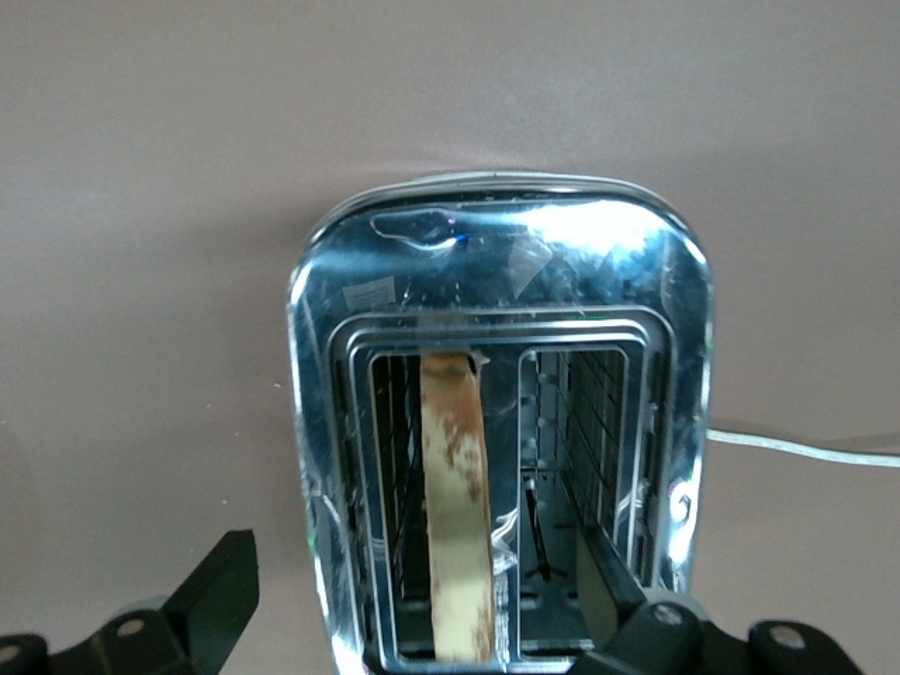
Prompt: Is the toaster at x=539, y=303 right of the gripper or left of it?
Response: right

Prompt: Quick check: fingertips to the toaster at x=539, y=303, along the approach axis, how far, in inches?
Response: 0.8

